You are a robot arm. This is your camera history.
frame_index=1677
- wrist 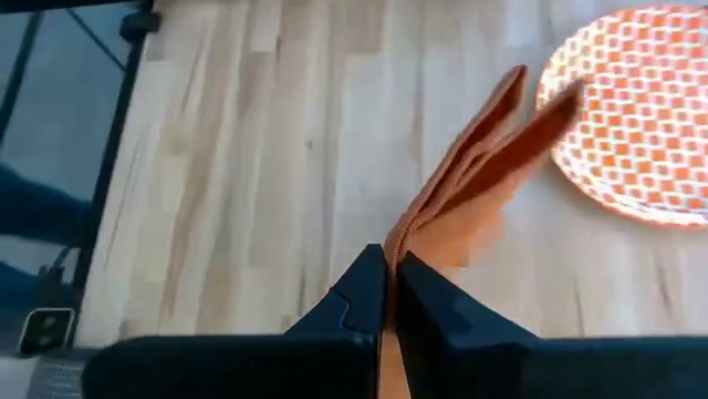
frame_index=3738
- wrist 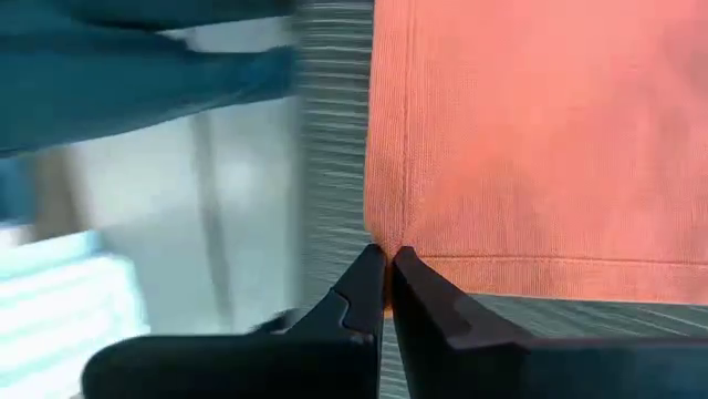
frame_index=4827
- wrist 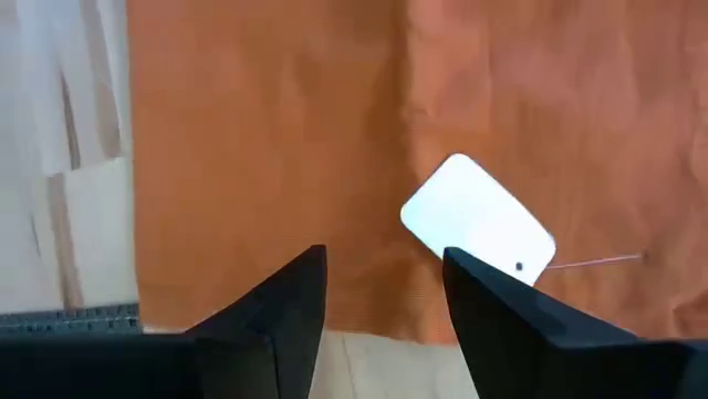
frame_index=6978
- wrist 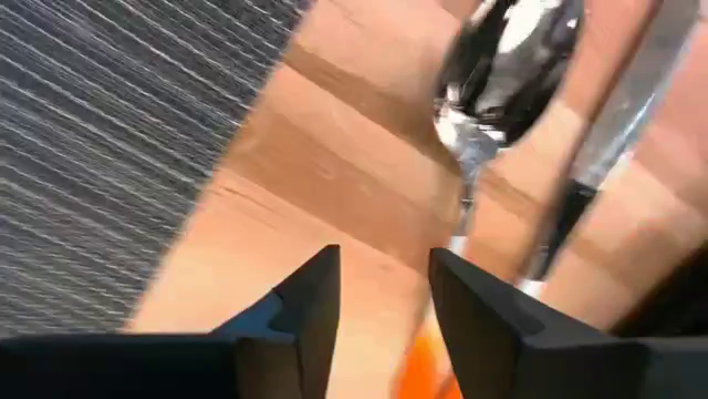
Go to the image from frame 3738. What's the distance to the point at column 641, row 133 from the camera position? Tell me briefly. 0.14 meters or so.
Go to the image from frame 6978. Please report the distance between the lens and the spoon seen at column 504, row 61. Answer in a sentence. I'd estimate 0.11 meters.
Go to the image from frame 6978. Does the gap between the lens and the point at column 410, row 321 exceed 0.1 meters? yep
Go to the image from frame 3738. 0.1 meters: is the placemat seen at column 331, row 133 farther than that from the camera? yep
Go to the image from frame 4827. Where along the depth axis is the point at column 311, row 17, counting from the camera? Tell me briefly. 0.15 meters from the camera.
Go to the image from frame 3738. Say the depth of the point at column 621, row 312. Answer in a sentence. That's 0.18 meters.
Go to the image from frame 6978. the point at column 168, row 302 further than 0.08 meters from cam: yep
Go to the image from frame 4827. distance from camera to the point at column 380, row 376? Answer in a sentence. Its depth is about 0.14 meters.
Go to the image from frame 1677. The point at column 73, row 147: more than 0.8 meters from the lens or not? nope
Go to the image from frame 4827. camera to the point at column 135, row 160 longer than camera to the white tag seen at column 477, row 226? yep
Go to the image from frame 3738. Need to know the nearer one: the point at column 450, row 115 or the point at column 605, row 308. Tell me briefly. the point at column 450, row 115
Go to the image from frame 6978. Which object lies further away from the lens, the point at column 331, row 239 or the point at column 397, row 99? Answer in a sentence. That's the point at column 331, row 239.
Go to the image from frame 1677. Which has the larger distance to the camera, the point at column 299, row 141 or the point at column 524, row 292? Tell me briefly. Looks like the point at column 299, row 141.
